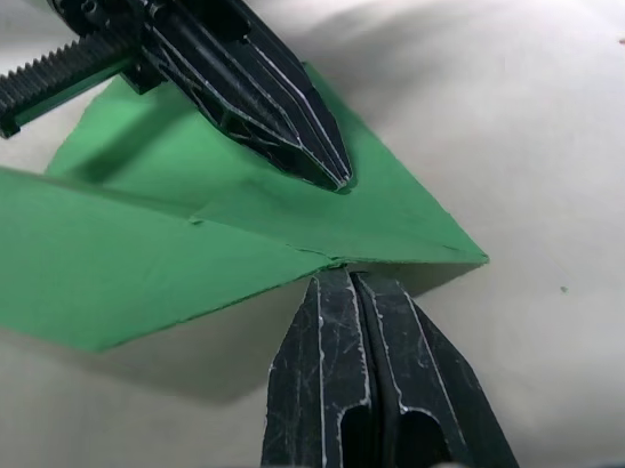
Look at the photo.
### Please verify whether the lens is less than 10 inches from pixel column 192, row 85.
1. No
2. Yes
2

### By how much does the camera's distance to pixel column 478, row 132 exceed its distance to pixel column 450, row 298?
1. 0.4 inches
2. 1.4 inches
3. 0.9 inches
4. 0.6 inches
2

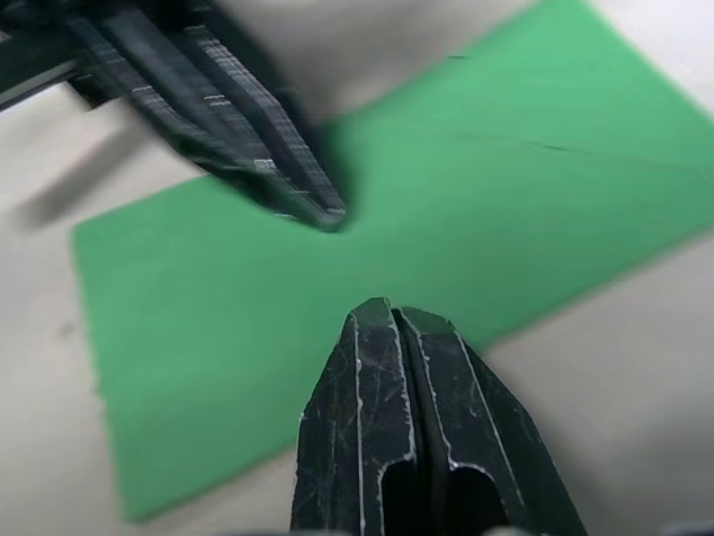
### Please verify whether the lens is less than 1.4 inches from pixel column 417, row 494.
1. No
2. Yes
1

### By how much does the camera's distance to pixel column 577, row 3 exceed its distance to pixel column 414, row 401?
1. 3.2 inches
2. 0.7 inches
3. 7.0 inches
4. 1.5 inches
1

